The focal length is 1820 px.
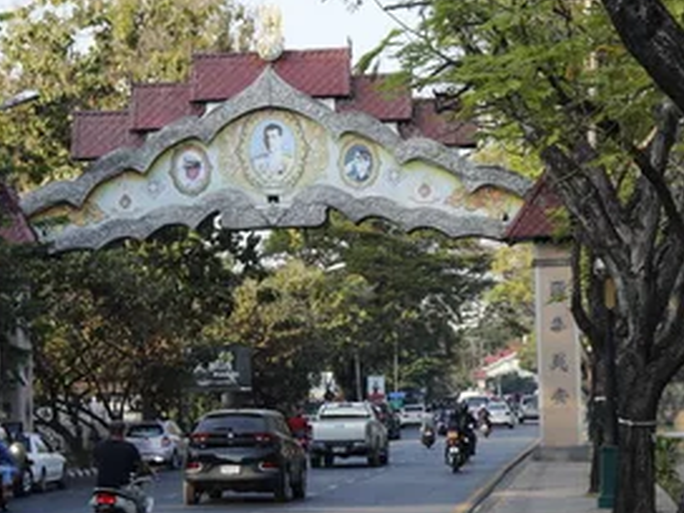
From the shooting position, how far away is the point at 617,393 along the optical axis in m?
28.4

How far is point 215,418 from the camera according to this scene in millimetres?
32848

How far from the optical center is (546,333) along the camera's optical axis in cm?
5055

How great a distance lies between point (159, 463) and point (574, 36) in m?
40.8

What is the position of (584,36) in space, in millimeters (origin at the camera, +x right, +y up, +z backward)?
(1658, 1502, -12524)

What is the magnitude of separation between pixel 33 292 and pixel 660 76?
44.9 metres

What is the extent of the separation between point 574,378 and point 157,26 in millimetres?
19517

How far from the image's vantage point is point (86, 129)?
157 feet

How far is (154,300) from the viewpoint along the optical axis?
54.4 metres

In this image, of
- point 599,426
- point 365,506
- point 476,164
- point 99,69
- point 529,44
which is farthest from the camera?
point 99,69

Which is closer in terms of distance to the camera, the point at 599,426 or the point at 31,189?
the point at 599,426

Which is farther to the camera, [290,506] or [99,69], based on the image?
[99,69]

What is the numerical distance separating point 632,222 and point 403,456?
37368 mm

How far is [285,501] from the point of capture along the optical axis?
32623mm

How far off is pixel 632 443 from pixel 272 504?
1210 centimetres

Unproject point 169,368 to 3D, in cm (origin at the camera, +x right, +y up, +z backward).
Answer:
(-569, -369, -5985)

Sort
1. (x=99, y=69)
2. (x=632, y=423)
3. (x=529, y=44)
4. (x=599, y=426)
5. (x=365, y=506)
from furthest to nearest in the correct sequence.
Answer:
(x=99, y=69)
(x=599, y=426)
(x=365, y=506)
(x=632, y=423)
(x=529, y=44)

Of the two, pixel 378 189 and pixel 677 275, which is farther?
pixel 378 189

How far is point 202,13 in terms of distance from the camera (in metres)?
61.2

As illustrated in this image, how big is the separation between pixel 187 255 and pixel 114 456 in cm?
3018

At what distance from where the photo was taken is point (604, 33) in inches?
487

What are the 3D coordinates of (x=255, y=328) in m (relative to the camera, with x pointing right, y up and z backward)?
(-3.67, -3.03, -76.71)

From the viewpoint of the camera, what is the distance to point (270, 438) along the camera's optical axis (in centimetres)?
3210
